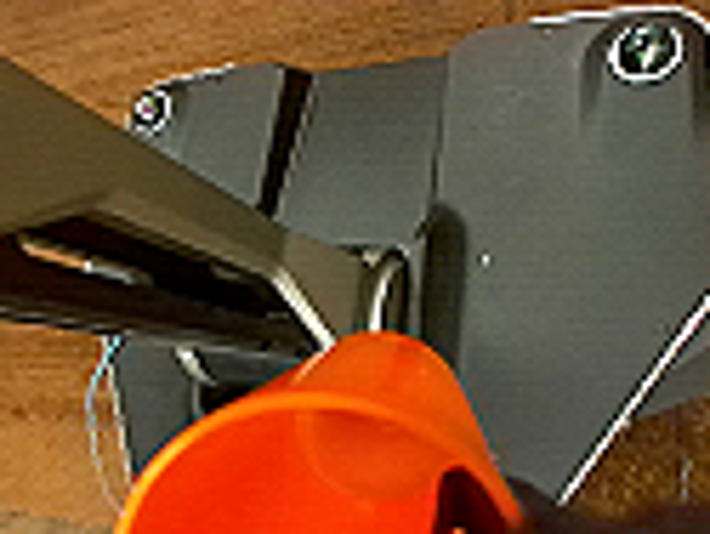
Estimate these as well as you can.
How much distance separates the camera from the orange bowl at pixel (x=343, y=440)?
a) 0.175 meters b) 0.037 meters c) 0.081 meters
a
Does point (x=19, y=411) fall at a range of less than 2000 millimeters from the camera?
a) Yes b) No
a
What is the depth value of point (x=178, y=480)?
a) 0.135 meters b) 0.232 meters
a
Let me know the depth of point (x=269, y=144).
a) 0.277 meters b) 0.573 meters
b
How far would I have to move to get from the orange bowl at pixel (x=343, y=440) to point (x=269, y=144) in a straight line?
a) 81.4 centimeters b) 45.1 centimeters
b
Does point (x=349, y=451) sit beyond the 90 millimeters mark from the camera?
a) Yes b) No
a
